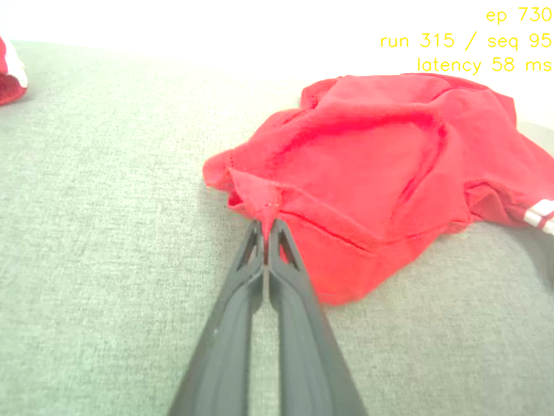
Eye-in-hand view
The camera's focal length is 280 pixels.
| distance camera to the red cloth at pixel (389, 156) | 21.3 cm |
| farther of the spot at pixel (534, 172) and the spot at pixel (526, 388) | the spot at pixel (534, 172) |
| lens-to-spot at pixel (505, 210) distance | 22.4 cm |
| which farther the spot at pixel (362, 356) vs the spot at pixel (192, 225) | the spot at pixel (192, 225) |
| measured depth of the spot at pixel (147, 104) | 24.5 cm |
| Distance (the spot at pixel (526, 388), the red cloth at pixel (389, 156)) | 16.3 cm |
